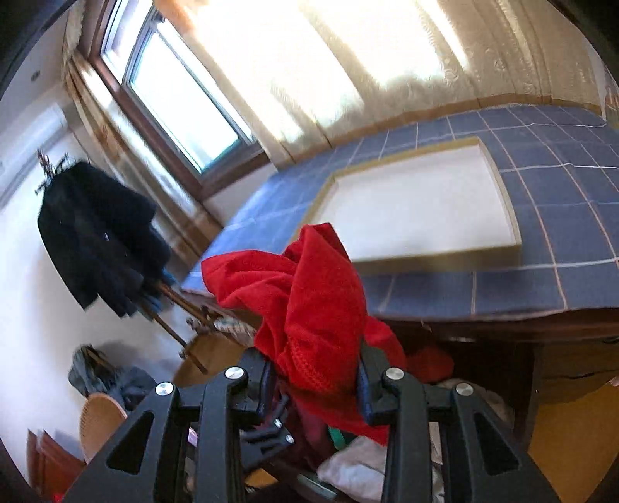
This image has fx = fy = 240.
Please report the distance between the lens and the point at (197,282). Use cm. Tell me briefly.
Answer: It's roughly 47.1 cm from the lens.
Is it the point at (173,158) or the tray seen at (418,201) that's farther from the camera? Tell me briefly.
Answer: The point at (173,158) lies farther out.
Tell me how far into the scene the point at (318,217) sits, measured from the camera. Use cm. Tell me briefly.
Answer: Roughly 38.5 cm from the viewpoint.
